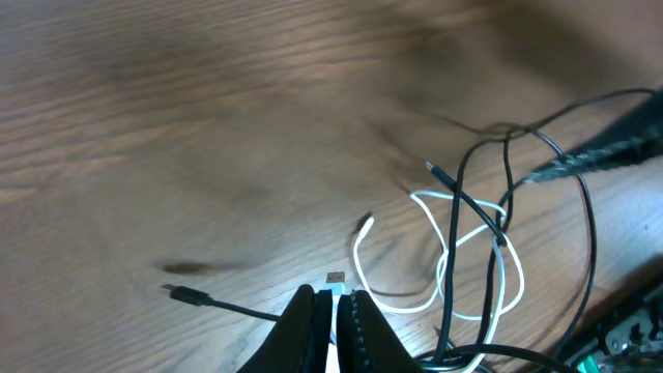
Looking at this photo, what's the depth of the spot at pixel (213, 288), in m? Looks like 0.308 m.
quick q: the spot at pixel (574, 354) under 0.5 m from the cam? yes
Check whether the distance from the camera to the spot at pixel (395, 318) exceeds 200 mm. yes
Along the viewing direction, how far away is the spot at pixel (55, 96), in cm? Approximately 29.2 cm.
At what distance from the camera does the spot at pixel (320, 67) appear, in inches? It's roughly 13.8 in from the lens.
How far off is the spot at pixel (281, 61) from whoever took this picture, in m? Its depth is about 0.342 m.
